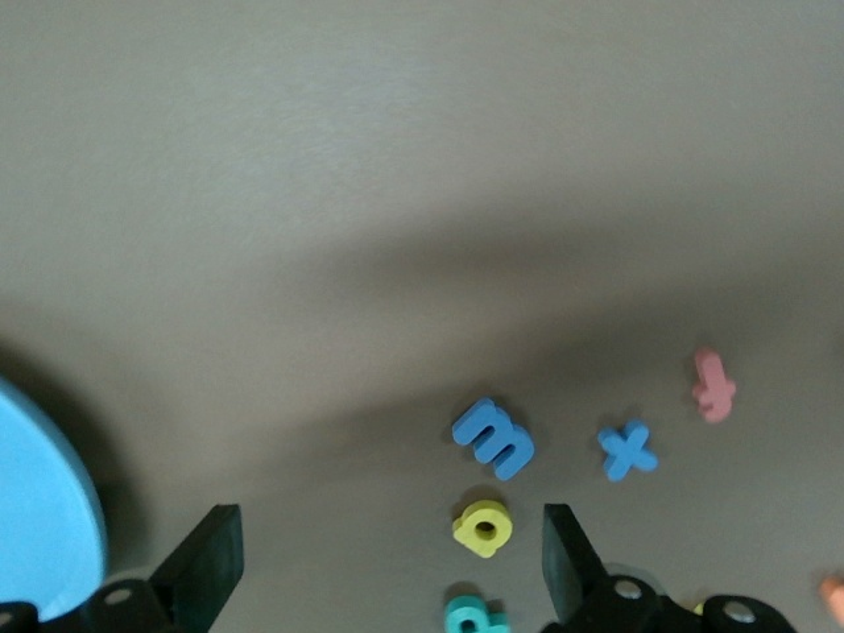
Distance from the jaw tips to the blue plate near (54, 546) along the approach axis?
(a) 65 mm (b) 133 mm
(a) 65 mm
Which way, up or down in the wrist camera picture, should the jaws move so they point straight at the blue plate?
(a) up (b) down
(b) down
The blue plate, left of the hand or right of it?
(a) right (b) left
(b) left
